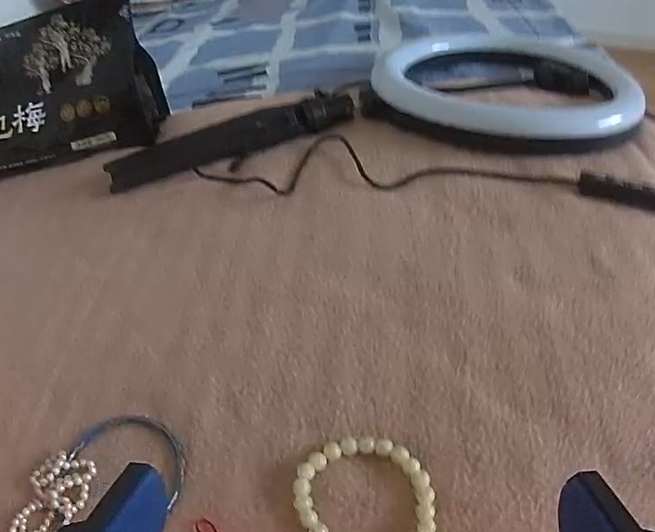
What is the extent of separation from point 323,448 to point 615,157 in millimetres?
316

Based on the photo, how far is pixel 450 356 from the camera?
10.12 inches

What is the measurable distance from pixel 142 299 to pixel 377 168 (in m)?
0.19

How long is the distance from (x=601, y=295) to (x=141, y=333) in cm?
26.3

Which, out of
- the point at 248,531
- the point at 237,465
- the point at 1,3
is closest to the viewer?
the point at 248,531

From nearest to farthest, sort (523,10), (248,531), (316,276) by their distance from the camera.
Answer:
(248,531)
(316,276)
(523,10)

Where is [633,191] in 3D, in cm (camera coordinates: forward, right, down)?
(32.6, 20.8, -5.5)

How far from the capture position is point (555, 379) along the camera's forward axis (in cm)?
23.6

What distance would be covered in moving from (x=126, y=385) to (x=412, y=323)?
0.513 feet

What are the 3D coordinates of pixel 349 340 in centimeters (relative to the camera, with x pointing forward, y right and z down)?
(27.4, 1.1, 3.8)

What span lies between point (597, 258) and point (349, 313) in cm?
15.2

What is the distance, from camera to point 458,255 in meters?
0.31

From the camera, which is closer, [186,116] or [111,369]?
[111,369]

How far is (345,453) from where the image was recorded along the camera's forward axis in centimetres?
22.5

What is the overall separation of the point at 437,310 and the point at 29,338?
0.26 m

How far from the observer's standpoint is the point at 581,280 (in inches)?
11.12

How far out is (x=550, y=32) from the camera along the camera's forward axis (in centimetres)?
64.5

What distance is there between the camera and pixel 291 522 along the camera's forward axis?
20.5 cm

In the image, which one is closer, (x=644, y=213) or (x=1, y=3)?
(x=644, y=213)

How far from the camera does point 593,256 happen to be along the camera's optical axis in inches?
11.60

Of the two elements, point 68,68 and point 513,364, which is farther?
point 68,68

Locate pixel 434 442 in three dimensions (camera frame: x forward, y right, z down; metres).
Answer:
(0.223, 0.046, 0.077)

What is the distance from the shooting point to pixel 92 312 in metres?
0.32
